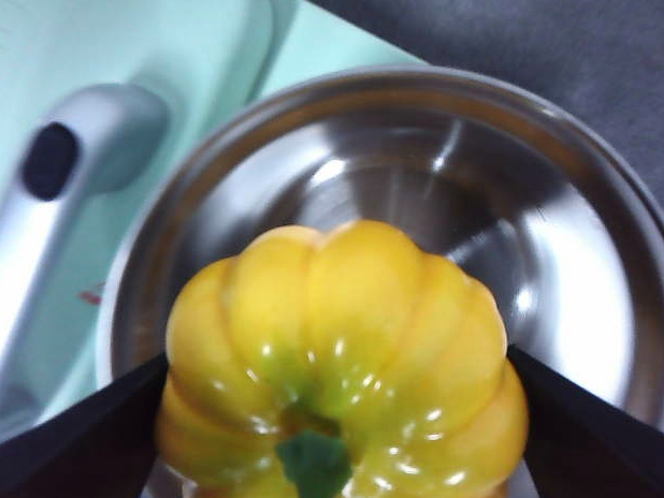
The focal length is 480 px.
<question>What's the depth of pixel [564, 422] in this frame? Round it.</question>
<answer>about 0.09 m</answer>
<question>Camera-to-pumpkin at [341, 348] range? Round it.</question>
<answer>about 0.09 m</answer>
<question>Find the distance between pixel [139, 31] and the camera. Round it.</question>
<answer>about 0.16 m</answer>
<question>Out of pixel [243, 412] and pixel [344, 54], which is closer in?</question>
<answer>pixel [243, 412]</answer>
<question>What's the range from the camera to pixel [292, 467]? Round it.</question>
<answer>about 0.08 m</answer>
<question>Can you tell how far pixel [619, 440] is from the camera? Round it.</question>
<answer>about 0.08 m</answer>
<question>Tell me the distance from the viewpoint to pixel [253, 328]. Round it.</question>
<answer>about 0.09 m</answer>
